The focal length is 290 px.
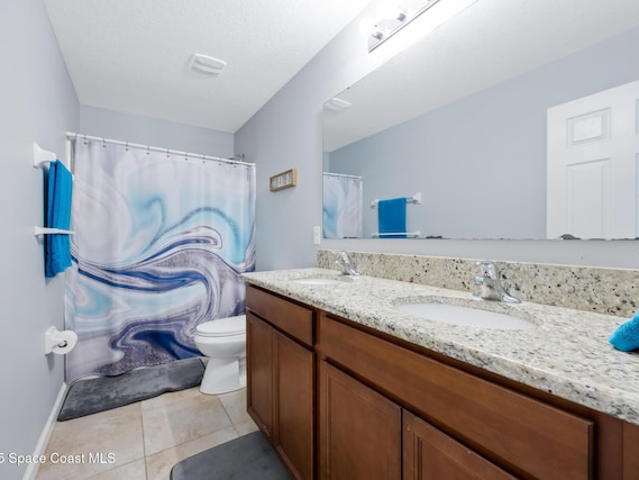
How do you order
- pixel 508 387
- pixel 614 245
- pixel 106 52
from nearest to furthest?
pixel 508 387
pixel 614 245
pixel 106 52

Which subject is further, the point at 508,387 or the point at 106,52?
the point at 106,52

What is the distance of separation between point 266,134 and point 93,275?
169cm

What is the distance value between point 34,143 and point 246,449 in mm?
1718

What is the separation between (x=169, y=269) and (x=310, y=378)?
1763 millimetres

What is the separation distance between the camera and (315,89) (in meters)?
1.94

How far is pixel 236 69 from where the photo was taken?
2045 millimetres

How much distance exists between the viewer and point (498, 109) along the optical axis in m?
1.04

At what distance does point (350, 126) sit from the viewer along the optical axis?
5.40 ft

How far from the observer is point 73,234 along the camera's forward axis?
6.66ft

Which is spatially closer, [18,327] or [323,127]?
[18,327]

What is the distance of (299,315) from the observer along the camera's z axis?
3.64 feet

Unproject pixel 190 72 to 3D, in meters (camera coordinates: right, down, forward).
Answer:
(-0.91, -1.18, 2.07)

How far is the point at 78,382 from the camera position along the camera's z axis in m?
2.03

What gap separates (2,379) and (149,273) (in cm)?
131

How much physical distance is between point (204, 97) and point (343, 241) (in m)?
1.72

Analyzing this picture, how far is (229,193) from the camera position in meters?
2.60

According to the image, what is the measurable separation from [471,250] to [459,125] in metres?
0.49

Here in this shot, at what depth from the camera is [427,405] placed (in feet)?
2.12

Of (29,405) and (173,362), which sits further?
(173,362)

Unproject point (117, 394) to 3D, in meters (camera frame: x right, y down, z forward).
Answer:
(-1.29, 0.99, 1.89)

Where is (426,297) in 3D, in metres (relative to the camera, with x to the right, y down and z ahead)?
(0.38, 0.20, 1.03)

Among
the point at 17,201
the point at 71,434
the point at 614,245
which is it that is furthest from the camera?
the point at 71,434
